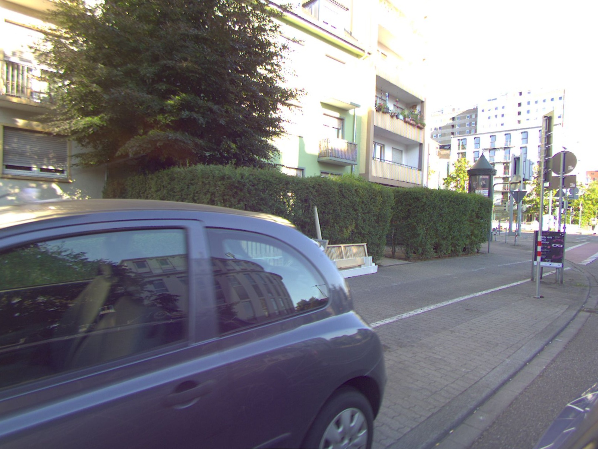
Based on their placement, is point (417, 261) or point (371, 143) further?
point (371, 143)

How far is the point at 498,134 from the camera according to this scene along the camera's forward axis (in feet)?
245

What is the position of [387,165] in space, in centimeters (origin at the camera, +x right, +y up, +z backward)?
(522, 337, -2235)

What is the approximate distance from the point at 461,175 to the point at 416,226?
60563 mm

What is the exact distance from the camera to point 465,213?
14.2 meters

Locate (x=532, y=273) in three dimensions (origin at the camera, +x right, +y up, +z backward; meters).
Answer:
(6.42, -1.29, -10.59)

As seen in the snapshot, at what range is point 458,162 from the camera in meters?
68.5

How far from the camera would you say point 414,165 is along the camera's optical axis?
86.5 ft

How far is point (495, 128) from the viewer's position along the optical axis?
74.8 meters

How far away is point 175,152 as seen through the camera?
29.6ft

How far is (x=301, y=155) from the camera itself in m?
18.4

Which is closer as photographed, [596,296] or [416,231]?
[596,296]

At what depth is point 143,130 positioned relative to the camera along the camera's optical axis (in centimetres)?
895

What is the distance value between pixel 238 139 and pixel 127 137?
280cm

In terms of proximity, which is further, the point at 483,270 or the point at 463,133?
the point at 463,133

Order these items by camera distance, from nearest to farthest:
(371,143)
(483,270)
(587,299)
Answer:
1. (587,299)
2. (483,270)
3. (371,143)

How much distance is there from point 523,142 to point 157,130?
79.1m

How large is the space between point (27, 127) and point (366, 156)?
52.0ft

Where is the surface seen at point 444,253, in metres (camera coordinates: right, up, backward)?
(5.35, -1.04, -14.02)

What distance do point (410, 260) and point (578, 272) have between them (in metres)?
4.72

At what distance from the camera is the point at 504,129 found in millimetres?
73976

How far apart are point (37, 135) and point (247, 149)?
6.80m

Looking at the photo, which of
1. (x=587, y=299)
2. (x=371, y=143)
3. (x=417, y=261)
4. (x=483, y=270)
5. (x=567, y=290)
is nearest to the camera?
(x=587, y=299)
